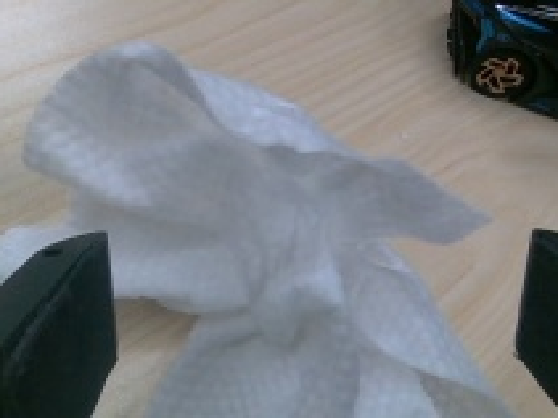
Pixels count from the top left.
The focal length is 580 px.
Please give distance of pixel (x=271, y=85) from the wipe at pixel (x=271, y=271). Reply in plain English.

The Euclidean distance from pixel (x=271, y=85) to the wipe at pixel (x=271, y=271) measures 3.9 inches.

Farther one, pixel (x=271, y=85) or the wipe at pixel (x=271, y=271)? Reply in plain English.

Of pixel (x=271, y=85) and the wipe at pixel (x=271, y=271), the more remote from the camera is pixel (x=271, y=85).

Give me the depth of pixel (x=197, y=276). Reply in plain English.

Pixel (x=197, y=276) has a depth from the camera of 5.4 inches.

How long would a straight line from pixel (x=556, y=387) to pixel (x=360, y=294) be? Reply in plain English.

Straight-line distance, pixel (x=556, y=387) to pixel (x=360, y=294): 2.2 inches.

